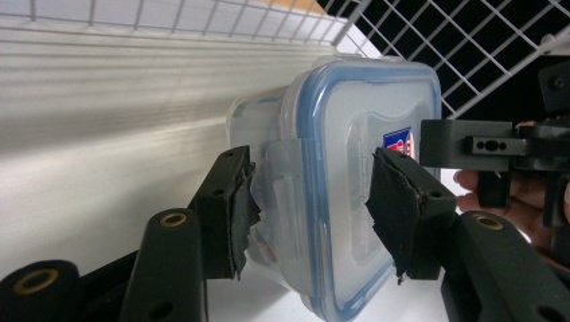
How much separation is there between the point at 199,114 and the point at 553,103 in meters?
0.22

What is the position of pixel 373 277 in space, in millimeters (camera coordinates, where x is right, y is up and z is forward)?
(41, -54, 134)

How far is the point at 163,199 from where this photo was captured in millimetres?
132

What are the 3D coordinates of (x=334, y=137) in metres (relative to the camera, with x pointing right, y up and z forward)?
(0.017, 0.008, 0.095)

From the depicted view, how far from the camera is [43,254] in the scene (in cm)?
9.9

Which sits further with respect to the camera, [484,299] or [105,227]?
[105,227]

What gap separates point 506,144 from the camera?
0.13 metres

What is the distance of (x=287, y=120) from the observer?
0.09 metres

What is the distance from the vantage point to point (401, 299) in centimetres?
19.4

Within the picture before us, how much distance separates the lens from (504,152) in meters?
0.13

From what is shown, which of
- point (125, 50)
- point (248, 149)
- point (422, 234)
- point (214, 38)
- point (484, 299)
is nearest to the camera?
point (484, 299)

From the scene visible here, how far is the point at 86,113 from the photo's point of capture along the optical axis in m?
0.14

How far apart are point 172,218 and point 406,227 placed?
2.39 inches

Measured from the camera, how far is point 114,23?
0.18 metres

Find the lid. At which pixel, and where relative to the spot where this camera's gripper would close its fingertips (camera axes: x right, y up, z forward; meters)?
(363, 149), offset (0.020, 0.011, 0.000)

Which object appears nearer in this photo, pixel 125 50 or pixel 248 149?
pixel 248 149

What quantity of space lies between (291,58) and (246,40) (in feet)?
0.15

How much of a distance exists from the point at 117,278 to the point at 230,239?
27 millimetres
